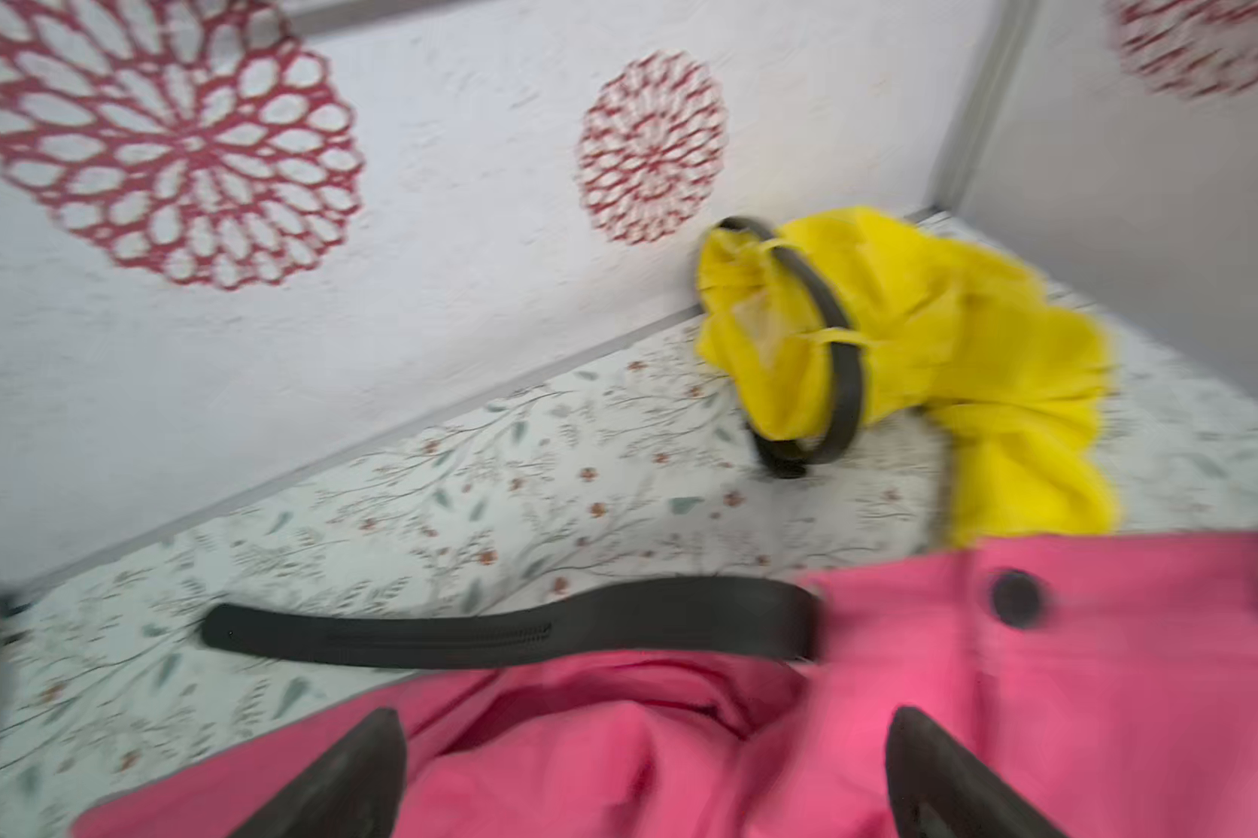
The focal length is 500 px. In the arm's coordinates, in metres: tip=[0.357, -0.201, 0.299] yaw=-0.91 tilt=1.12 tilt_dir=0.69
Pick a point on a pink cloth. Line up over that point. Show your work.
Pink cloth: pixel (649, 778)
Where the gripper would land: (685, 819)
Gap right in the image ≈ -0.021 m
Gap up in the image ≈ 0.020 m
Image right, in the arm's axes = (cos(yaw), sin(yaw)) = (cos(-0.91), sin(-0.91)) = (0.614, -0.790)
Image up, in the arm's axes = (-sin(yaw), cos(yaw)) = (0.790, 0.614)
Move = gap right × image right + gap up × image up = -0.021 × (0.614, -0.790) + 0.020 × (0.790, 0.614) = (0.003, 0.029) m
Target = tip + move = (0.357, -0.201) + (0.003, 0.029) = (0.360, -0.172) m
Length of the move = √(0.003² + 0.029²) = 0.029 m
Lined up to begin with (within 0.02 m)? 0.029 ≥ 0.02, so no
